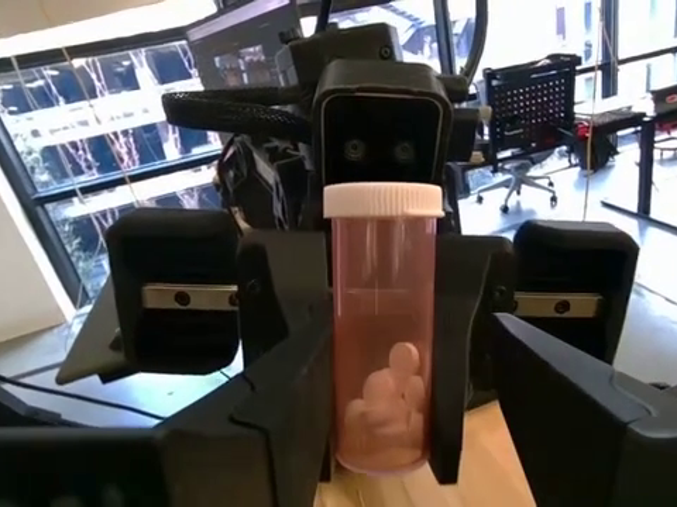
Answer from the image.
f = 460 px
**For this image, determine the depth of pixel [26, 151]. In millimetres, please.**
Around 3092 millimetres

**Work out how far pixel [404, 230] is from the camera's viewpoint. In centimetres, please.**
Around 9.5 centimetres

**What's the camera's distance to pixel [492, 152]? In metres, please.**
Around 2.142 metres

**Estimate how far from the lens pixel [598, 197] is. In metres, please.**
Around 3.224 metres

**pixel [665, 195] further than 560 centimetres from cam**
Nope

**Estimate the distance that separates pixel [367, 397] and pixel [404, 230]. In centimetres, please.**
Around 3.8 centimetres

